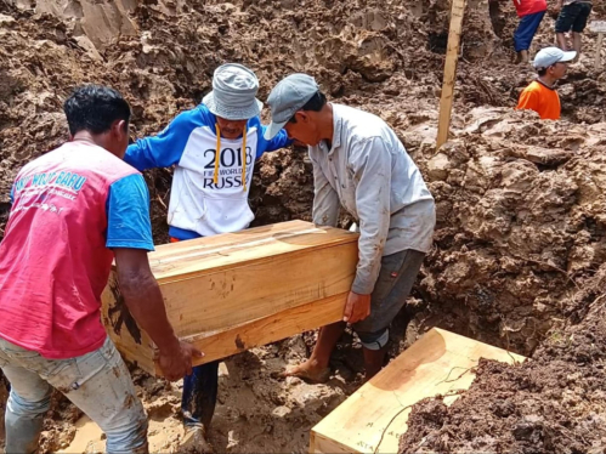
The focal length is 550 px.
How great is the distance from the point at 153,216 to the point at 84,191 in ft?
6.55

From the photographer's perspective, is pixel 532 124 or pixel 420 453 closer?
pixel 420 453

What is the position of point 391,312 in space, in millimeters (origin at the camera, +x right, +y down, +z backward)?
(489, 475, -3087)

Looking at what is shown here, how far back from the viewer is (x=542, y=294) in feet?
10.6

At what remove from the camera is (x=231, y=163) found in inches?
122

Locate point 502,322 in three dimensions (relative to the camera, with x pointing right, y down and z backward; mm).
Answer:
(1205, 579, -3418)

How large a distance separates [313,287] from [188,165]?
100 centimetres

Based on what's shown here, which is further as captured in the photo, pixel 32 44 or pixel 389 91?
pixel 389 91

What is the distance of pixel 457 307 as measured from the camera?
3.62m

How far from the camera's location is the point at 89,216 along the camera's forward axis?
1.95 m

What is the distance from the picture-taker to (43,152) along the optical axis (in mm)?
3671

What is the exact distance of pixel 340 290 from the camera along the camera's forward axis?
288 centimetres

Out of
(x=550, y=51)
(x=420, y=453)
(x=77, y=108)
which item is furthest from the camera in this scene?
(x=550, y=51)

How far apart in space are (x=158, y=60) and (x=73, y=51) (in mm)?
703

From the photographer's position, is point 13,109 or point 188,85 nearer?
point 13,109

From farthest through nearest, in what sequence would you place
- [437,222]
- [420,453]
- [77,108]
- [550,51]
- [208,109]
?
1. [550,51]
2. [437,222]
3. [208,109]
4. [77,108]
5. [420,453]

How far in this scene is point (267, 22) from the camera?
18.9 ft

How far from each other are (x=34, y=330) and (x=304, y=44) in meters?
4.35

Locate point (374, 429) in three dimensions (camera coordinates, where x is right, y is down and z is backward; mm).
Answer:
(273, 774, -2128)

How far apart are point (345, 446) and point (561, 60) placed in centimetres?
385

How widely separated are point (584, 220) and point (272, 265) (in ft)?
5.89

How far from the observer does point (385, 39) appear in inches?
220

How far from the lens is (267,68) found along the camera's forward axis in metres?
5.34
